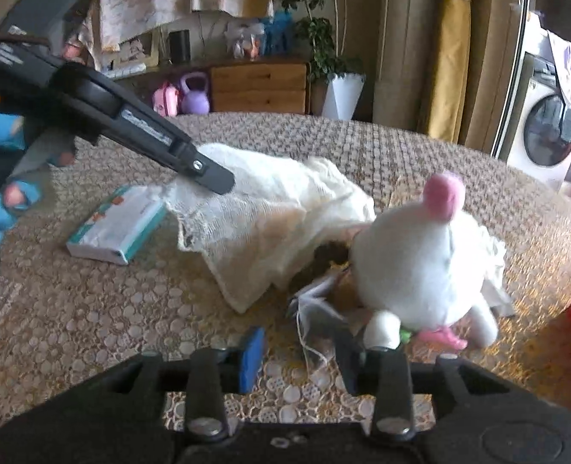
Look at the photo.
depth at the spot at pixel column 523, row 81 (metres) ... 1.160
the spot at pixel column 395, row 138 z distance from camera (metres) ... 0.559
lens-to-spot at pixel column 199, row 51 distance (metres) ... 1.717
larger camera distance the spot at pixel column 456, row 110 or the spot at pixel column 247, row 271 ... spot at pixel column 456, row 110
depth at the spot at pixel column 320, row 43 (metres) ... 1.559
